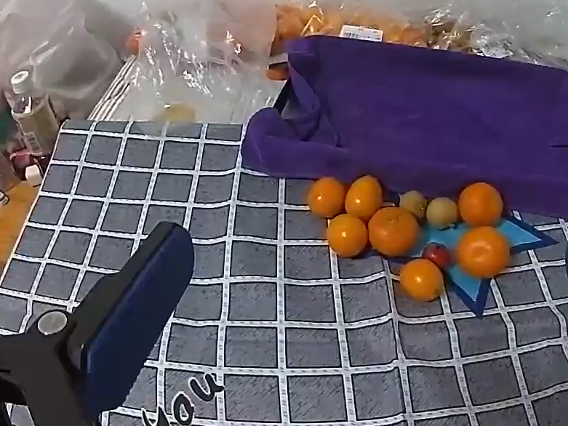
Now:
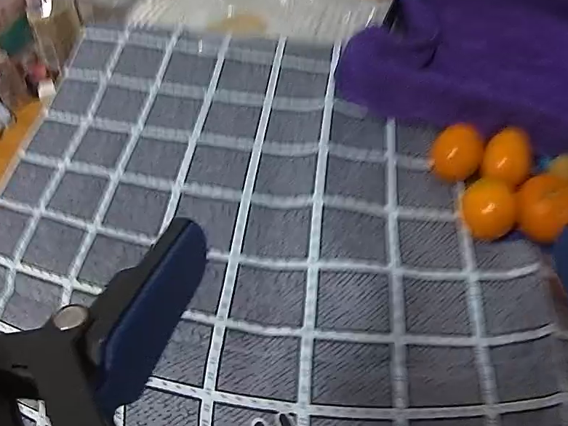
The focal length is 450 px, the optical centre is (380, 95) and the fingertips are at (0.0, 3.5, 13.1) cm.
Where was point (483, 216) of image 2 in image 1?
[340, 241]
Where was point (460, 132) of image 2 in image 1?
[326, 183]
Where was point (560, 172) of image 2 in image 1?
[407, 204]
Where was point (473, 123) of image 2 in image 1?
[336, 176]
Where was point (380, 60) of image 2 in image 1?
[271, 135]
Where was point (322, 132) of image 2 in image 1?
[233, 193]
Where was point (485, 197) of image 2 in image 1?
[342, 227]
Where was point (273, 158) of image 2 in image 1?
[201, 211]
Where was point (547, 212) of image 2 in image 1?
[387, 234]
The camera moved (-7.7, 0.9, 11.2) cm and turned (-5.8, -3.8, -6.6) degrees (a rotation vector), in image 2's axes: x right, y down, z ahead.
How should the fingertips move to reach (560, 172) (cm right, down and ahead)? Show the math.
In image 1: (407, 204)
Lens distortion: too large to triangulate
Depth by eye ≈ 27.0 cm
Right of the camera ≈ 11.6 cm
Down from the camera ≈ 5.0 cm
Offset = (right, down, depth) - fingertips = (11.6, 5.0, 27.0) - (0.0, 3.5, 13.1) = (11.6, 1.5, 13.9) cm
Is that point where the fingertips would close? no
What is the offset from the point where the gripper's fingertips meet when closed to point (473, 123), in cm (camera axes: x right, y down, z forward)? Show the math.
In image 1: (336, 176)
Lens distortion: small
Corrected for the turn = (336, 176) rotated by (5.8, 3.8, 6.6) degrees = (360, 126)
Shift in x = 360 - 473 = -113 px
Pixels from centre = 360 - 380 = -20 px
Depth = (focal length * move right - pixels from centre * move ahead) / shift = (450 * (-7.7) - (-20) * 11.2) / (-113) = (-3465 - (-224)) / (-113) = -3241 / (-113) = 28.7 cm
Right of the camera = (x - centre x) * depth / focal length = (473 - 380) * 28.7 / 450 = 5.9 cm
Down from the camera = (y - centre y) * depth / focal length = (123 - 95) * 28.7 / 450 = 1.8 cm
Offset = (right, down, depth) - fingertips = (5.9, 1.8, 28.7) - (0.0, 3.5, 13.1) = (5.9, -1.7, 15.6) cm
Is that point where the fingertips would close? no
